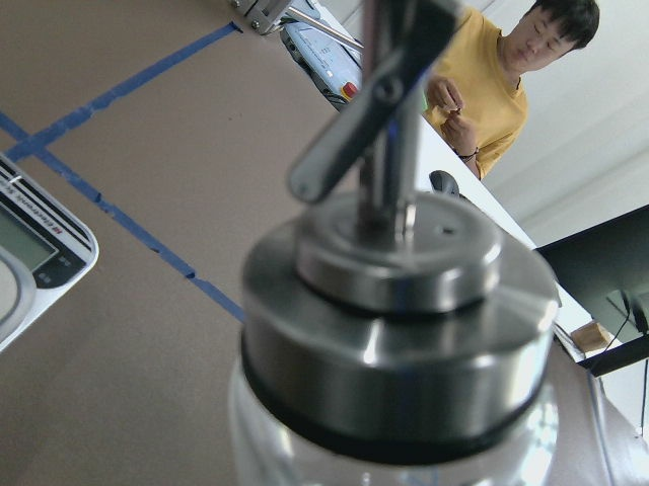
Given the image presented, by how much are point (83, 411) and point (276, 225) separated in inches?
8.85

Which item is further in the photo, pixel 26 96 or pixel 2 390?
pixel 26 96

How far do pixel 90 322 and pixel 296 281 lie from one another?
148 millimetres

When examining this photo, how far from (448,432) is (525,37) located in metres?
1.581

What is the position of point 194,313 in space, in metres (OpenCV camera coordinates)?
(-0.086, 0.047, 0.307)

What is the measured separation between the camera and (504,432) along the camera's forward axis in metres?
0.166

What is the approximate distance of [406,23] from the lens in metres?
0.132

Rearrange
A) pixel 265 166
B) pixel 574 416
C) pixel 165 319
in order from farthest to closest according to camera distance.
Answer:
pixel 574 416 > pixel 265 166 > pixel 165 319

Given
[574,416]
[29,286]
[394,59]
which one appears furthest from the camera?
[574,416]

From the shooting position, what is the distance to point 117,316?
10.56 inches

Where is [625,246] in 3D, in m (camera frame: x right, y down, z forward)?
(0.511, 0.009, 0.799)

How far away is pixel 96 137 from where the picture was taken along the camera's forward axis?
325mm

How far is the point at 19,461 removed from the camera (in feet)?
0.662

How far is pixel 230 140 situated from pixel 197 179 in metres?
0.076

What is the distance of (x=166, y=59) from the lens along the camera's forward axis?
1.407 ft

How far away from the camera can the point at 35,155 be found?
28.5cm

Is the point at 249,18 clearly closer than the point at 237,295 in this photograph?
No

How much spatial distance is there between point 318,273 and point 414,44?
0.078 meters

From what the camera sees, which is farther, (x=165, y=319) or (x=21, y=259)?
(x=165, y=319)

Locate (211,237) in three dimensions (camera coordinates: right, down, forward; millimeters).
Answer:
(-86, -3, 353)

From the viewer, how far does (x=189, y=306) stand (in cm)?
30.7

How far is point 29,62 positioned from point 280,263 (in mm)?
264

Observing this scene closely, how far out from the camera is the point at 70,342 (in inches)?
9.52
